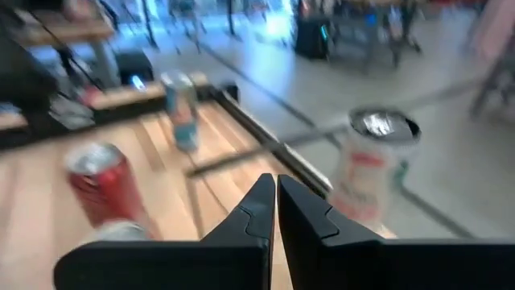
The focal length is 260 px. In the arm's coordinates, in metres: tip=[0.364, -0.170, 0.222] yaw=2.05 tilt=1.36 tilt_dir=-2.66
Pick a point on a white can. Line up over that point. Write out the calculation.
White can: at (383, 135)
Where the gripper would land: below the picture
Offset right in the picture ~ 0.085 m
Offset up in the picture ~ 0.089 m
Picture right, in the arm's axes = (cos(yaw), sin(yaw)) = (cos(2.05), sin(2.05)) = (-0.461, 0.887)
Picture up, in the arm's axes = (-sin(yaw), cos(yaw)) = (-0.887, -0.461)
Move = offset right * picture right + offset up * picture up = 0.085 * (-0.461, 0.887) + 0.089 * (-0.887, -0.461) = (-0.118, 0.034) m
Goal = tip + move = (0.364, -0.170) + (-0.118, 0.034) = (0.246, -0.136) m
Length of the move = sqrt((-0.118)**2 + 0.034**2) = 0.123 m
Already lined up (within 0.02 m)? 0.123 >= 0.02, so no
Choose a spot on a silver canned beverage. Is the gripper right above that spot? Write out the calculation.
Silver canned beverage: at (178, 83)
Where the gripper would land: below the picture
Offset right in the picture ~ -0.145 m
Offset up in the picture ~ 0.348 m
Picture right, in the arm's axes = (cos(yaw), sin(yaw)) = (cos(2.05), sin(2.05)) = (-0.461, 0.887)
Picture up, in the arm's axes = (-sin(yaw), cos(yaw)) = (-0.887, -0.461)
Move = offset right * picture right + offset up * picture up = -0.145 * (-0.461, 0.887) + 0.348 * (-0.887, -0.461) = (-0.242, -0.289) m
Goal = tip + move = (0.364, -0.170) + (-0.242, -0.289) = (0.122, -0.459) m
Length of the move = sqrt((-0.242)**2 + (-0.289)**2) = 0.377 m
Lined up (within 0.02 m)? 0.377 >= 0.02, so no
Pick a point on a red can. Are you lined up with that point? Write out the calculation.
Red can: at (100, 178)
Where the gripper would land: below the picture
Offset right in the picture ~ -0.179 m
Offset up in the picture ~ 0.133 m
Picture right, in the arm's axes = (cos(yaw), sin(yaw)) = (cos(2.05), sin(2.05)) = (-0.461, 0.887)
Picture up, in the arm's axes = (-sin(yaw), cos(yaw)) = (-0.887, -0.461)
Move = offset right * picture right + offset up * picture up = -0.179 * (-0.461, 0.887) + 0.133 * (-0.887, -0.461) = (-0.035, -0.220) m
Goal = tip + move = (0.364, -0.170) + (-0.035, -0.220) = (0.329, -0.390) m
Length of the move = sqrt((-0.035)**2 + (-0.220)**2) = 0.223 m
Lined up (within 0.02 m)? 0.223 >= 0.02, so no
